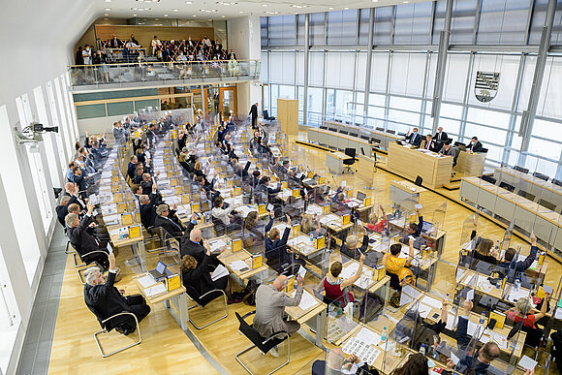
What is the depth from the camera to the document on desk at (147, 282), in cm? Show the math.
Edge pixels: (140, 284), (153, 277)
Actual size across the line of sight ≈ 24.7 cm
Size in pixels = √((153 − 140)² + (284 − 277)²) = 15 px
Focal length ≈ 380 px
Depth = focal length × actual size ÷ size in pixels = 380 × 24.7 ÷ 15 = 625.7 cm
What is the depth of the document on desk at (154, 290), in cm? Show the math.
Edge pixels: (144, 293), (165, 287)
Actual size across the line of sight ≈ 35.4 cm
Size in pixels = √((165 − 144)² + (293 − 287)²) = 22 px
Depth = focal length × actual size ÷ size in pixels = 380 × 35.4 ÷ 22 = 611.5 cm
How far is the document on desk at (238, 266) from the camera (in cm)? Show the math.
Edge pixels: (230, 267), (247, 264)
Actual size across the line of sight ≈ 33.0 cm
Size in pixels = √((247 − 230)² + (267 − 264)²) = 17 px
Depth = focal length × actual size ÷ size in pixels = 380 × 33.0 ÷ 17 = 737.6 cm
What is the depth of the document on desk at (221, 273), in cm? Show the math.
Edge pixels: (211, 277), (228, 270)
Actual size across the line of sight ≈ 33.3 cm
Size in pixels = √((228 − 211)² + (277 − 270)²) = 18 px
Depth = focal length × actual size ÷ size in pixels = 380 × 33.3 ÷ 18 = 703.0 cm
